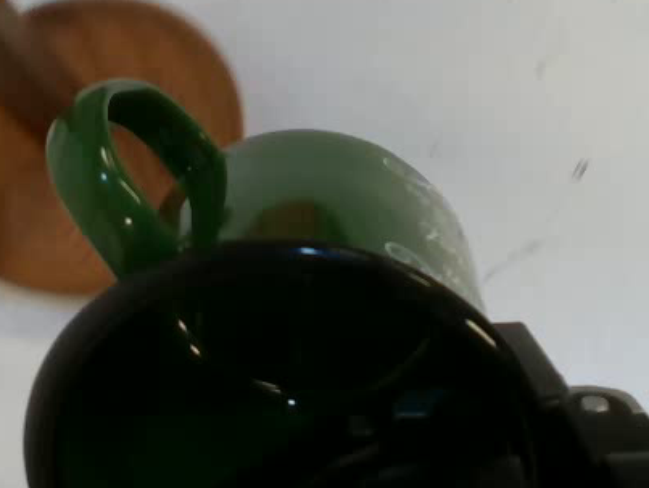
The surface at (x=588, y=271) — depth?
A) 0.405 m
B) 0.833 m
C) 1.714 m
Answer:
A
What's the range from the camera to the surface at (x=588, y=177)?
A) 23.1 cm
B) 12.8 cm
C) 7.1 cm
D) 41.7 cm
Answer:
D
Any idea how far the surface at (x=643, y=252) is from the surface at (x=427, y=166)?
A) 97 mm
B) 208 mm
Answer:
A
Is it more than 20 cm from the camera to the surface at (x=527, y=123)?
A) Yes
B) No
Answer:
A
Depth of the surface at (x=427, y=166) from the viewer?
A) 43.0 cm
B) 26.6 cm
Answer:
A
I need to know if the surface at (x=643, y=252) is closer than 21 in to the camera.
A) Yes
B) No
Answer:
A
